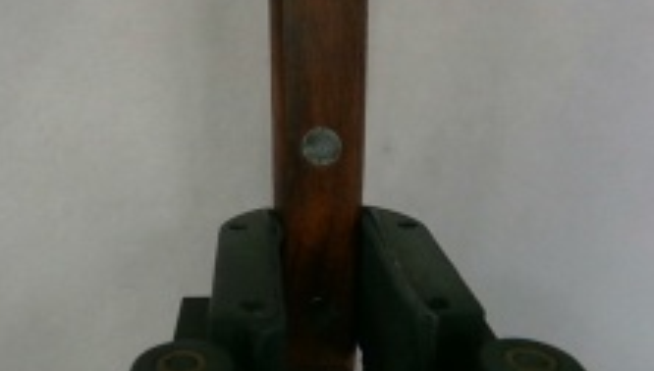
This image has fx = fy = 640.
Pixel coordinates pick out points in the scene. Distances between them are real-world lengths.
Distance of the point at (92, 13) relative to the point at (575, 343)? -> ~11.4 cm
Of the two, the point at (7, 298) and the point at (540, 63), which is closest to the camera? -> The point at (7, 298)
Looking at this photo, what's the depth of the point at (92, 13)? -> ~11.6 cm
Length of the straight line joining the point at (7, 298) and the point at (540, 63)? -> ~11.3 cm
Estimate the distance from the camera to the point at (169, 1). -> ~11.9 cm
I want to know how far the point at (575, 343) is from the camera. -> ~13.2 cm
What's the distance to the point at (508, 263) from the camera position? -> ~13.0 cm
